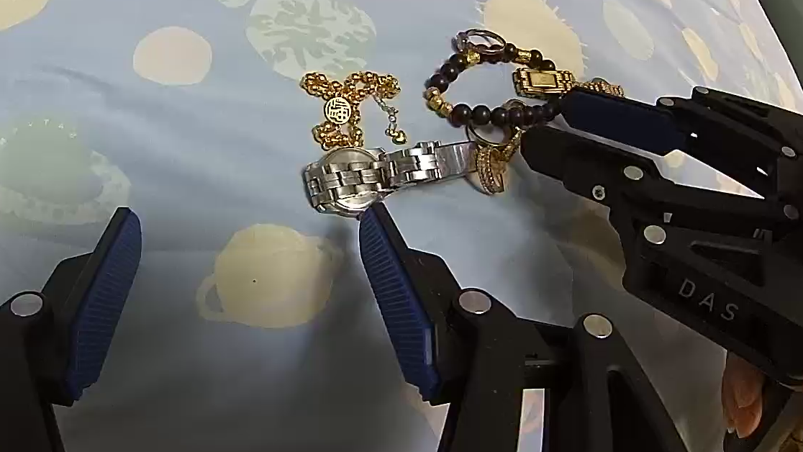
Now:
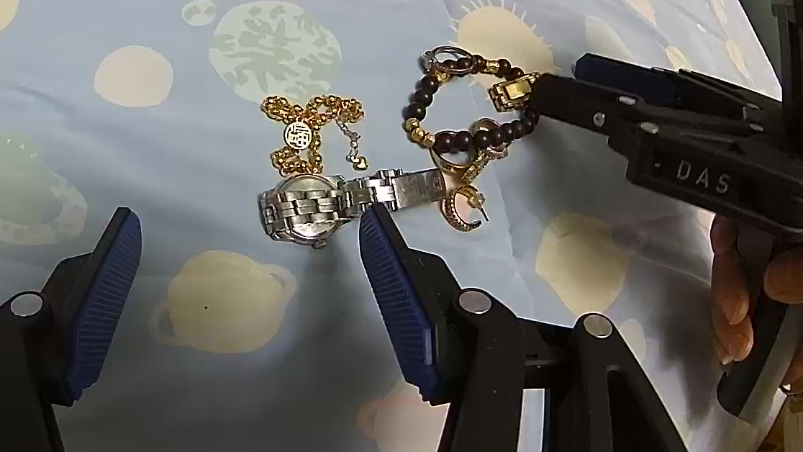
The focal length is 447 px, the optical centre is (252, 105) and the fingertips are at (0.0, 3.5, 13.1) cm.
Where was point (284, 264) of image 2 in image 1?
[330, 236]
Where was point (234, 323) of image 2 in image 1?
[281, 297]
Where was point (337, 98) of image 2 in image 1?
[373, 75]
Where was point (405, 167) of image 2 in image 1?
[444, 139]
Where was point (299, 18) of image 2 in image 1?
out of view
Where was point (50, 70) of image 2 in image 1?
[87, 52]
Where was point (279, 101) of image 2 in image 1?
[318, 78]
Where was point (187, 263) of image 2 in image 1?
[233, 237]
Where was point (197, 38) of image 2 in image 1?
[234, 18]
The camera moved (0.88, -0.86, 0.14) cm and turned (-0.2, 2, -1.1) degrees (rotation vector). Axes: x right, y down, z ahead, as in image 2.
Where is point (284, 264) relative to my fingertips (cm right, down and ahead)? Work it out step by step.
Same point in image 1: (330, 236)
Lens distortion: small
Without the rotation = (330, 236) rotated by (0.2, -2, 1.1) degrees = (311, 235)
Parallax in y = 235 - 264 = -29 px
Pixels from centre = 235 - 105 = 130 px
Depth = (focal length × move down - pixels from centre × move ahead) / parallax = (447 × (-0.86) - 130 × 0.14) / (-29) = (-384.42 - 18.2) / (-29) = -402.62 / (-29) = 13.9 cm
Right of the camera ≈ 1.0 cm
Down from the camera ≈ 5.2 cm
Offset = (right, down, depth) - fingertips = (1.0, 5.2, 13.9) - (0.0, 3.5, 13.1) = (1.0, 1.7, 0.8) cm
Between the fingers? no
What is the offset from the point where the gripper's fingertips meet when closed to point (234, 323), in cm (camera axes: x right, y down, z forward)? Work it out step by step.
Same point in image 1: (281, 297)
Lens distortion: too large to triangulate
Estimated depth ≈ 12.1 cm
Right of the camera ≈ -0.5 cm
Down from the camera ≈ 6.4 cm
Offset = (right, down, depth) - fingertips = (-0.5, 6.4, 12.1) - (0.0, 3.5, 13.1) = (-0.5, 2.9, -1.0) cm
Between the fingers? no
